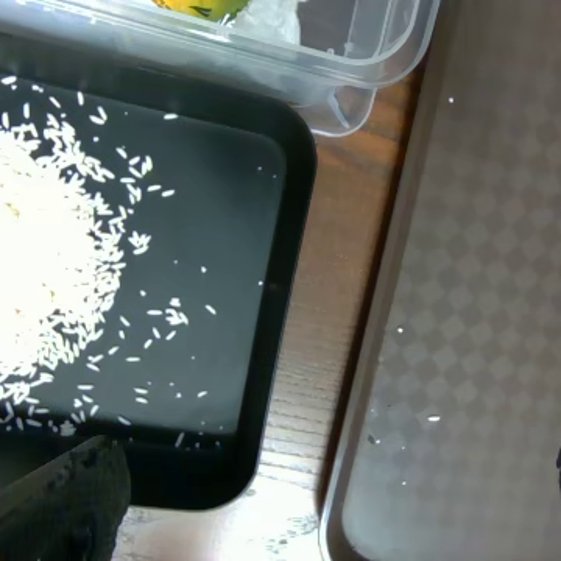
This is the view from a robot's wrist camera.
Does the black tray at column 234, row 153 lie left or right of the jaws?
Confirmed: left.
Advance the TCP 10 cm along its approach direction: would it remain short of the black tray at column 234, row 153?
Yes
